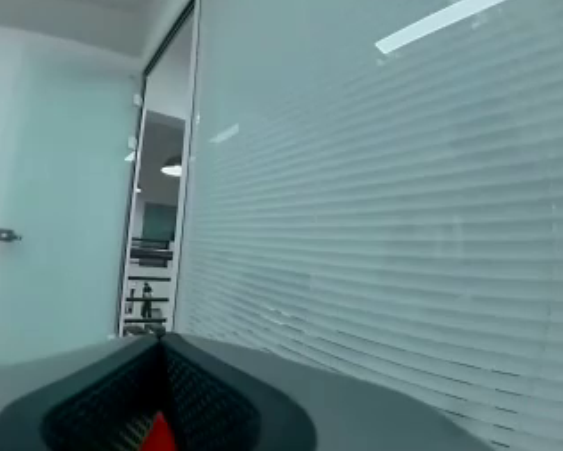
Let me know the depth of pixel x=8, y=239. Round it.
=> ~101 centimeters
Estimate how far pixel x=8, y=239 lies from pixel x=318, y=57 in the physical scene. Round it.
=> ~175 centimeters
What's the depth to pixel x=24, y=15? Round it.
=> ~99 centimeters
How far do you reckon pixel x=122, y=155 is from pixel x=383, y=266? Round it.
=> ~171 centimeters
